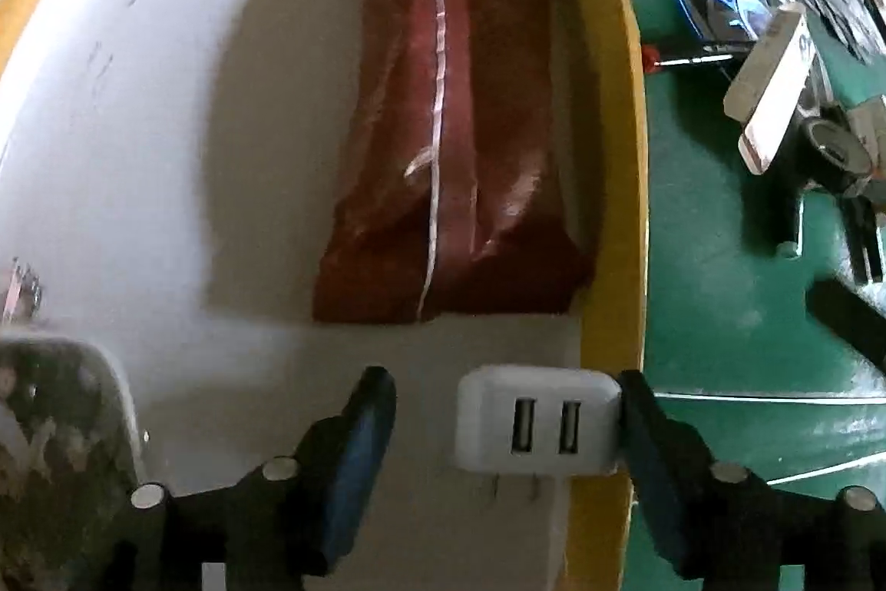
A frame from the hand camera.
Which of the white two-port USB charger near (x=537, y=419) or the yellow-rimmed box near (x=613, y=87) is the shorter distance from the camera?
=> white two-port USB charger
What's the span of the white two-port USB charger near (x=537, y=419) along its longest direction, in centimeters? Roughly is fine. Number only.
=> 4
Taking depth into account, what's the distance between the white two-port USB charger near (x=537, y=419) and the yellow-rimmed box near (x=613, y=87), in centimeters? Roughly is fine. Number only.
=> 11
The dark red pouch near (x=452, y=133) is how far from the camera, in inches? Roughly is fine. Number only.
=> 5
